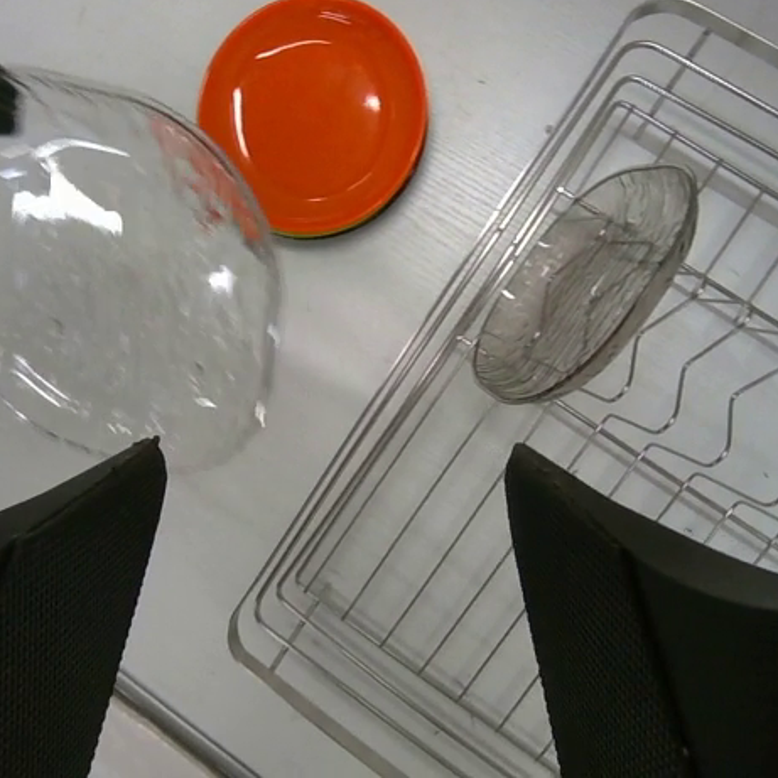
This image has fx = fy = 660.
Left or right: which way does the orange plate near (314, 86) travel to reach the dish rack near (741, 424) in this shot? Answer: Right.
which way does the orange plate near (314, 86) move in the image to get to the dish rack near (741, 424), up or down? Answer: Down.
